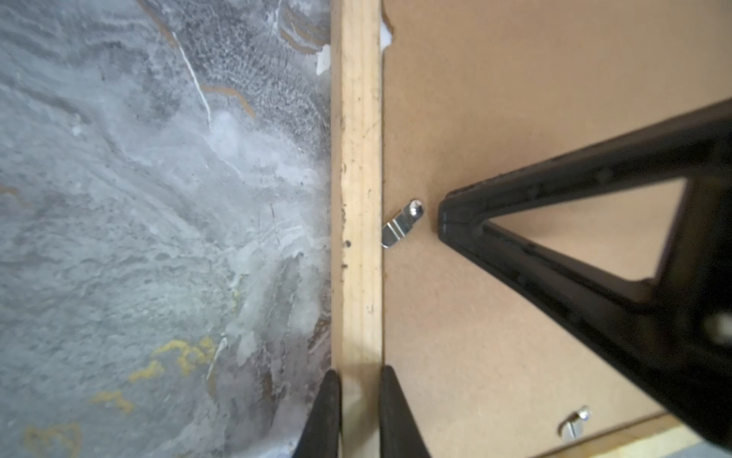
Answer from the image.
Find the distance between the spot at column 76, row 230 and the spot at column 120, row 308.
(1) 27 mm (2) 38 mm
(1) 27 mm
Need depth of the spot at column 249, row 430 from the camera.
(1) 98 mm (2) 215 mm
(1) 98 mm
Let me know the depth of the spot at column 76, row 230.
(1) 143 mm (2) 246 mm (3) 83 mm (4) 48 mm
(3) 83 mm
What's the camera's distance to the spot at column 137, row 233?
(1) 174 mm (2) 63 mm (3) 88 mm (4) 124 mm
(3) 88 mm
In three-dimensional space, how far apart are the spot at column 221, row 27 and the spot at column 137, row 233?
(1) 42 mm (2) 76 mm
(2) 76 mm
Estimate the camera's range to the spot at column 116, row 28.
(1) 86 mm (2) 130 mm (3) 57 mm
(1) 86 mm
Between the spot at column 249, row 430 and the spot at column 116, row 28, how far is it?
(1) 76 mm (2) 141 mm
(2) 141 mm
